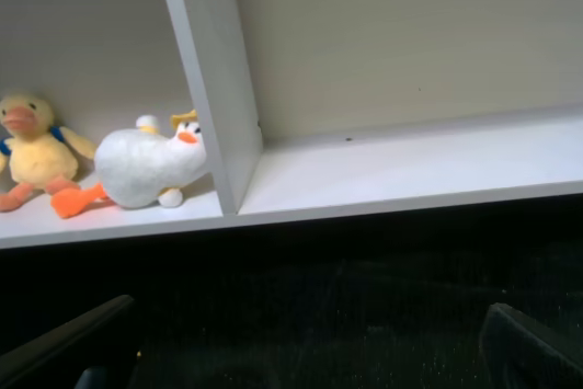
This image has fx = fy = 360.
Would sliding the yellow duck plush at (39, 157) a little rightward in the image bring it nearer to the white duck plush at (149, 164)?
yes
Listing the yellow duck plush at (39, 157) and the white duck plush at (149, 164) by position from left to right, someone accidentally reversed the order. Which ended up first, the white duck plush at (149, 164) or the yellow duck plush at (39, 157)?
the white duck plush
